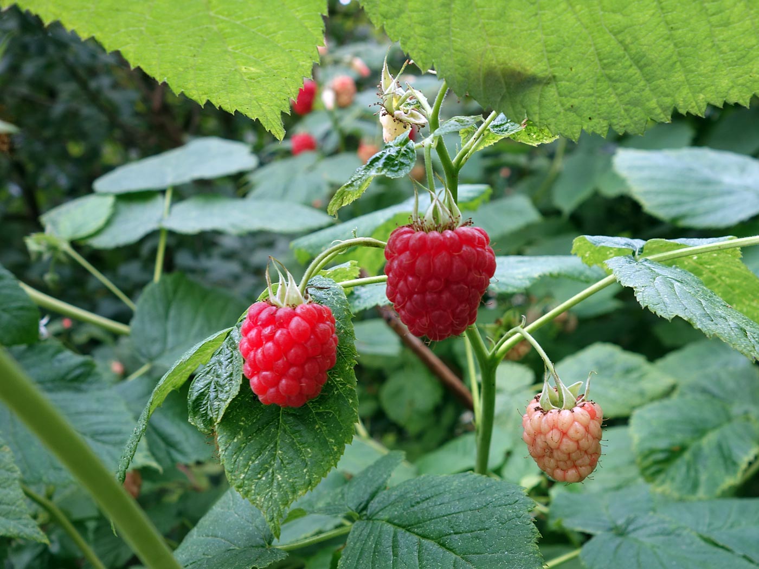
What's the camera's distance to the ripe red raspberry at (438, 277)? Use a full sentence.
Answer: In this image, the depth of the ripe red raspberry at (438, 277) is roughly 6.4 inches.
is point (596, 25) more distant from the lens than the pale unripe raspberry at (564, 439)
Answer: No
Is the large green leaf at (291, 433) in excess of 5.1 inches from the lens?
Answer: Yes
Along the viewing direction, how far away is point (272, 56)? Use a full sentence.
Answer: In this image, the depth of point (272, 56) is roughly 6.2 inches.
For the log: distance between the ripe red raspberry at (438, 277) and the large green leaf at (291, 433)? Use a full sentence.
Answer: The straight-line distance between the ripe red raspberry at (438, 277) and the large green leaf at (291, 433) is 1.5 inches.
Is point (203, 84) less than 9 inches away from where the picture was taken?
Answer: Yes
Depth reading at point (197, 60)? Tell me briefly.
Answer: Looking through the camera, point (197, 60) is about 6.3 inches away.
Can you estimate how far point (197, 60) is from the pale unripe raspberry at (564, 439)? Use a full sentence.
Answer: Measured point to point, the pale unripe raspberry at (564, 439) and point (197, 60) are 3.8 inches apart.
